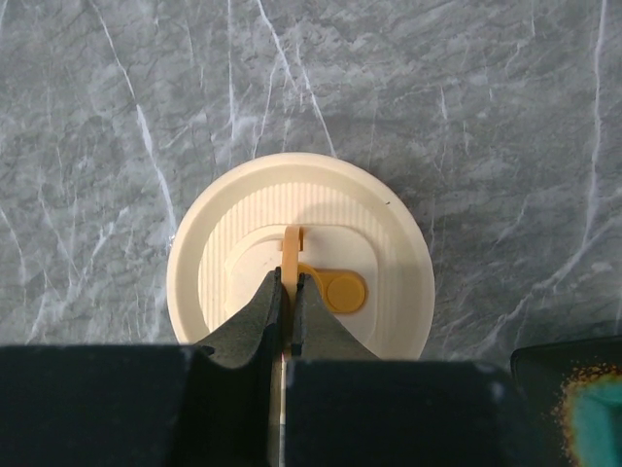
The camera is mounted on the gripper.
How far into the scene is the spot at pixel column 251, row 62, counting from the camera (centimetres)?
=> 22.6 centimeters
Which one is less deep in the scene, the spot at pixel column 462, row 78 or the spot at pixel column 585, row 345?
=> the spot at pixel column 585, row 345
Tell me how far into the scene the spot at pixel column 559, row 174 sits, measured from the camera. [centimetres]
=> 19.7 centimeters
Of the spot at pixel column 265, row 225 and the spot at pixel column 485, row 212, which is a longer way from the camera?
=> the spot at pixel column 485, row 212
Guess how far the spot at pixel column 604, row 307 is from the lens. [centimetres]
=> 19.6 centimeters
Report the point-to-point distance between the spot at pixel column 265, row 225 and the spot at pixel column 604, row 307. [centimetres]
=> 18.1 centimeters
